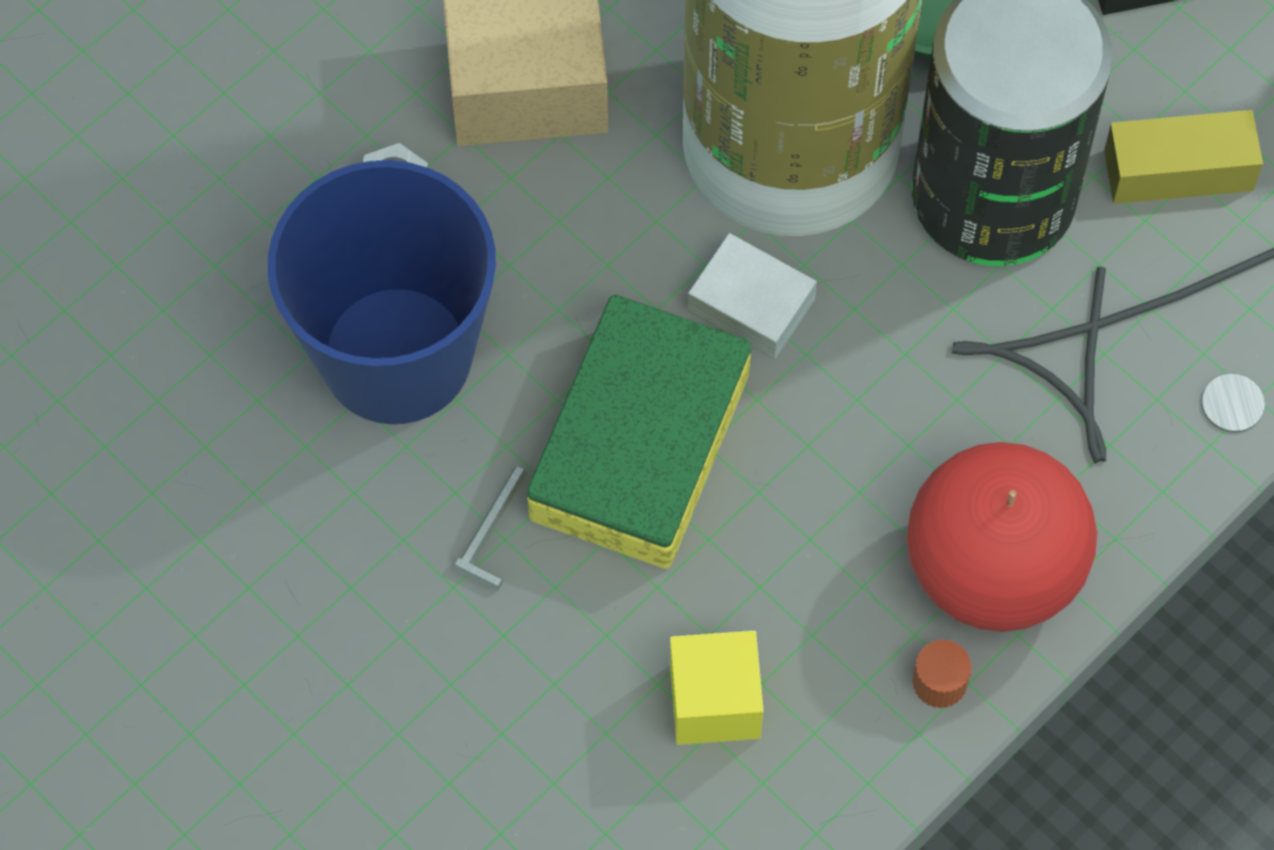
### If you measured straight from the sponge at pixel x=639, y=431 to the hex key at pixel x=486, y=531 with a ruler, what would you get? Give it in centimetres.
It's about 7 cm.

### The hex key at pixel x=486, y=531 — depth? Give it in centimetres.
133 cm from the camera.

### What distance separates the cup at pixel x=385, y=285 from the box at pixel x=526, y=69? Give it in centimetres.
About 10 cm, straight-line.

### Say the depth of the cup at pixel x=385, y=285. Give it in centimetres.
I'd say 137 cm.

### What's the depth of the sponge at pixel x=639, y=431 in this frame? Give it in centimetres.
The camera is 132 cm from the sponge at pixel x=639, y=431.

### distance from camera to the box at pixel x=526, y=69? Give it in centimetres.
Maybe 137 cm.

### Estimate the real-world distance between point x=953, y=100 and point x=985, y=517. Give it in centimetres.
roughly 15 cm

